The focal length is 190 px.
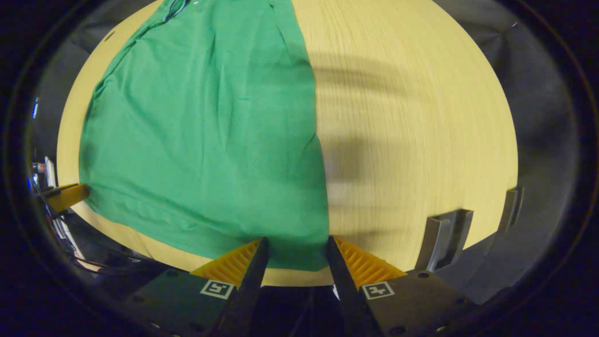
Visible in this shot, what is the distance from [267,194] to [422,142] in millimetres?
136

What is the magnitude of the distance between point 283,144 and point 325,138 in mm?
31

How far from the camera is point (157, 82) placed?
129mm

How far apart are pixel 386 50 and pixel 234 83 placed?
152 millimetres

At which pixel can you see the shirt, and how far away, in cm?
(200, 120), 12.9 cm

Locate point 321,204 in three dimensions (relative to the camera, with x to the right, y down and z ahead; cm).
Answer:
(1.6, 3.0, 13.1)

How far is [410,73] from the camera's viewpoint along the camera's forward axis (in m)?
0.131

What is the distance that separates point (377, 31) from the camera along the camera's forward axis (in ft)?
0.434

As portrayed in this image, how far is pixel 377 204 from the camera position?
131mm

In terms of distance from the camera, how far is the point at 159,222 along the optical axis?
0.427ft

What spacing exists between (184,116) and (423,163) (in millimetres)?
210

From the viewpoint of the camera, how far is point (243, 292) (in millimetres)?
67

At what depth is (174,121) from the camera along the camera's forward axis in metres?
0.129

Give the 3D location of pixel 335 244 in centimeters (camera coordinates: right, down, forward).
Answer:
(2.6, 6.3, 12.2)

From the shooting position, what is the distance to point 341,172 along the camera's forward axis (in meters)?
0.132
